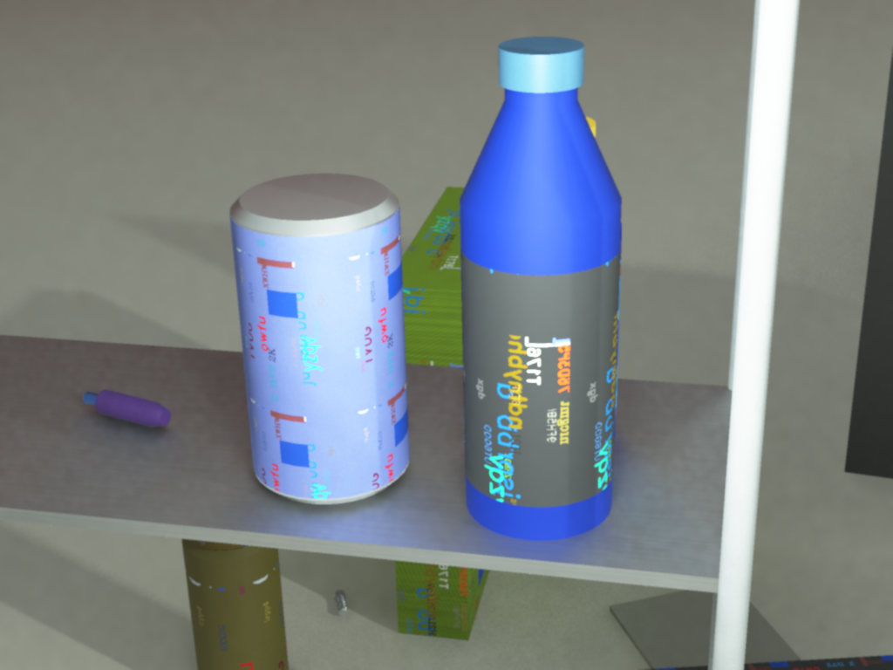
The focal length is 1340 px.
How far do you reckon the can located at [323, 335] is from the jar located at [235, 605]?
16.0 inches

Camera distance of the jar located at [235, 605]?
34.1 inches

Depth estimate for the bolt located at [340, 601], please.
39.7 inches

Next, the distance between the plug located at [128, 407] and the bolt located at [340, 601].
17.2 inches

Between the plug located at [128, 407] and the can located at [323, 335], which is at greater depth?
the plug

